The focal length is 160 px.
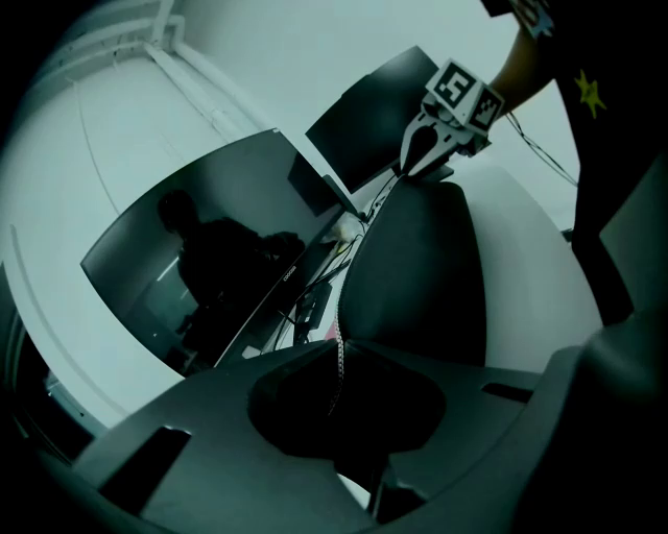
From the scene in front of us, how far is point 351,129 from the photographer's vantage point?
0.466 m

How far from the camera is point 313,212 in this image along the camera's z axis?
0.436 metres

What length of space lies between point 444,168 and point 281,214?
59.5 centimetres

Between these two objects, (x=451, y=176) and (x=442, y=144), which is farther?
(x=451, y=176)

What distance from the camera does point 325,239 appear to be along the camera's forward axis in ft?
1.775

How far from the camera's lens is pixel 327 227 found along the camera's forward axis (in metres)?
0.458

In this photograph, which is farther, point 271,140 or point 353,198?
point 353,198

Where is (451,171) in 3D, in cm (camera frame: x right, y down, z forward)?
(38.4, -32.0, 41.7)

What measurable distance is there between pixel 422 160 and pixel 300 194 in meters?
0.320

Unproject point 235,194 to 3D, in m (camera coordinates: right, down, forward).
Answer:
(-0.231, -0.163, 0.303)

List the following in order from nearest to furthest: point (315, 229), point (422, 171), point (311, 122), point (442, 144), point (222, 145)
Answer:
point (442, 144) → point (422, 171) → point (315, 229) → point (222, 145) → point (311, 122)

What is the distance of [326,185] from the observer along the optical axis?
1.586ft

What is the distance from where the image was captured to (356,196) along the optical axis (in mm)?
842

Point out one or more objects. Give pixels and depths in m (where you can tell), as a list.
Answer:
- large curved monitor (208, 272): 0.253 m
- black sheet (418, 272)

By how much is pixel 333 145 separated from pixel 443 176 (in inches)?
16.34

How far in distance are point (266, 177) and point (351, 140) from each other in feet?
1.172

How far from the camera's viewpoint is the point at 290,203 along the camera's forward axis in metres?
0.392

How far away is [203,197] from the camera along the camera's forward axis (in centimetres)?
25.6
